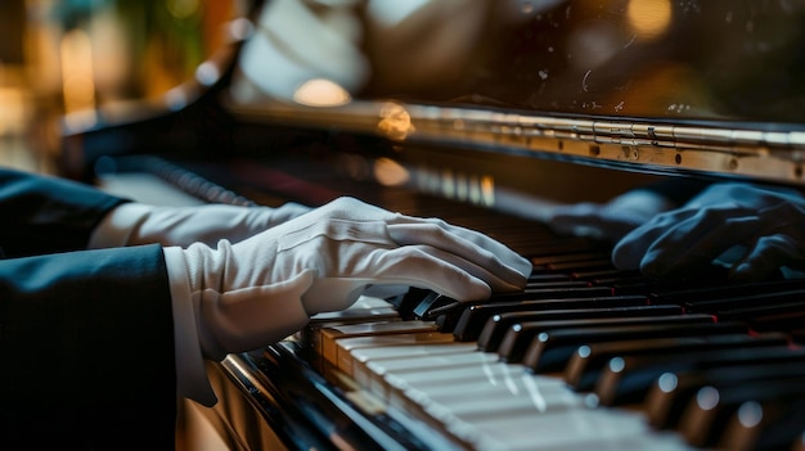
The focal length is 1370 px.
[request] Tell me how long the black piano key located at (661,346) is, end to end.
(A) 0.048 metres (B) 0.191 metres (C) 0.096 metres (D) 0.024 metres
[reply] C
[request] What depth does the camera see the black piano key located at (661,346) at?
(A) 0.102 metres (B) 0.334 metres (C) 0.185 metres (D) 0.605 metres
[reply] D
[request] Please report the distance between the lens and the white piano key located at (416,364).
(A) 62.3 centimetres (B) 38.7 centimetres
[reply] A
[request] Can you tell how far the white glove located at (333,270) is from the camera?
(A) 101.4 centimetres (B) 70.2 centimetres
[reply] B
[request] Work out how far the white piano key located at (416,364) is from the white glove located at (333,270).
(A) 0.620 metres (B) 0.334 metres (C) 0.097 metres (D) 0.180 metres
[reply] C
